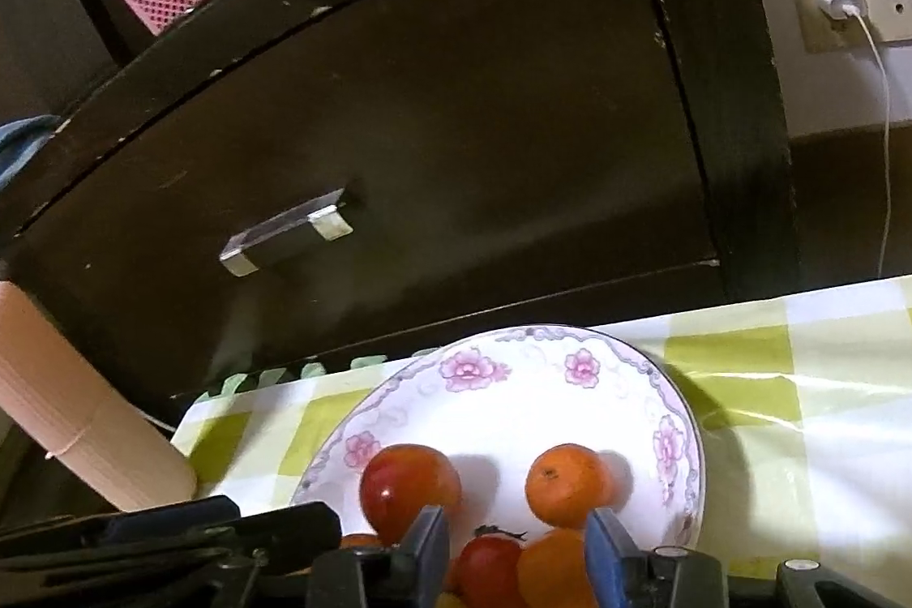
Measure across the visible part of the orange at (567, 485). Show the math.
True span ≈ 3.2 cm
Opposite edges: (535, 515), (599, 457)
Span in the image = √((599 − 535)² + (515 − 457)²) = 86 px
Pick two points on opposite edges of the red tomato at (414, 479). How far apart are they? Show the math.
True span ≈ 4.2 cm
Opposite edges: (363, 512), (448, 459)
Span in the image = √((448 − 363)² + (512 − 459)²) = 100 px
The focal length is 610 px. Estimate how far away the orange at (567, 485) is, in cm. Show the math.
Distance from the camera = focal length × true span ÷ span in the image = 610 × 3.2 ÷ 86 = 22.7 cm
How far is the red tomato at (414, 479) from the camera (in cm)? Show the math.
Distance from the camera = focal length × true span ÷ span in the image = 610 × 4.2 ÷ 100 = 25.6 cm
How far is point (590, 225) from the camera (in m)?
0.319
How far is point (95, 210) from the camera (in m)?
0.325
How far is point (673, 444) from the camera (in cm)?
21.2
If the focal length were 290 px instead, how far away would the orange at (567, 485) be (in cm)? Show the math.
Distance from the camera = focal length × true span ÷ span in the image = 290 × 3.2 ÷ 86 = 10.8 cm
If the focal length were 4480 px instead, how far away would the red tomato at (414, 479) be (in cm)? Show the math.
Distance from the camera = focal length × true span ÷ span in the image = 4480 × 4.2 ÷ 100 = 188.2 cm
